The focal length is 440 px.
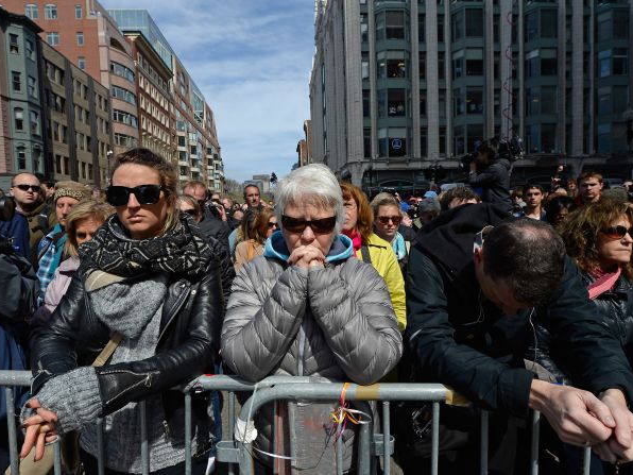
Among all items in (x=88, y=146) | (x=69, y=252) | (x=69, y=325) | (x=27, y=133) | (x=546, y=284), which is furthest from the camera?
(x=88, y=146)

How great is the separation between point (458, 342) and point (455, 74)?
142 ft

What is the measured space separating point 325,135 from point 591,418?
68.0 metres

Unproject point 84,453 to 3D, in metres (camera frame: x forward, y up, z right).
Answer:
(2.03, -1.00, -1.07)

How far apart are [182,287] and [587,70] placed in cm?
4779

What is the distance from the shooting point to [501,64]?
39541mm

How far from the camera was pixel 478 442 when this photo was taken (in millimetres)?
1878

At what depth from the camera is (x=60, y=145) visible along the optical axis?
44234 millimetres

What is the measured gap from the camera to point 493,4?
39551mm

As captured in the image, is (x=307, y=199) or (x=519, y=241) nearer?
(x=519, y=241)

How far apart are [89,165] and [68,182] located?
5311 cm

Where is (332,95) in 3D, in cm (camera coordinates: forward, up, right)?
(5292, 1728, 202)

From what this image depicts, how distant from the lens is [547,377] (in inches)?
73.2

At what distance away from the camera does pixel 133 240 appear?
80.6 inches

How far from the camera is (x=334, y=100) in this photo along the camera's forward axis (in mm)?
51603

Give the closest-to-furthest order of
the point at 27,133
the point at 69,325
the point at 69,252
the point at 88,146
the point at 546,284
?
the point at 546,284 < the point at 69,325 < the point at 69,252 < the point at 27,133 < the point at 88,146

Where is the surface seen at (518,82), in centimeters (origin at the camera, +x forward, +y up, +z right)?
(3971, 1420, 1854)

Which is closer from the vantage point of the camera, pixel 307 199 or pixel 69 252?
pixel 307 199

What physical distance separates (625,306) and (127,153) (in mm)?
2935

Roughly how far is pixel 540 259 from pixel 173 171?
1.84 m

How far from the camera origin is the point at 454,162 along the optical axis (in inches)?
1570

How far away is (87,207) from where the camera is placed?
10.4ft

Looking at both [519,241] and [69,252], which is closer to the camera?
[519,241]
